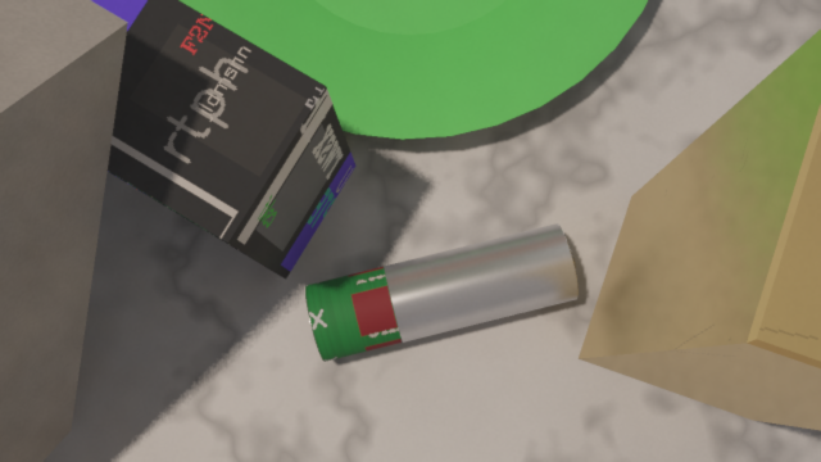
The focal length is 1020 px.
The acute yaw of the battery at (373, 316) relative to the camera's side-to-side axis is 14°.
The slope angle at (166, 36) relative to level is 0°.
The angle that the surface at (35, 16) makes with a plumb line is 51°.
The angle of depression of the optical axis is 82°.
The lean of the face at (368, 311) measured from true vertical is 84°.
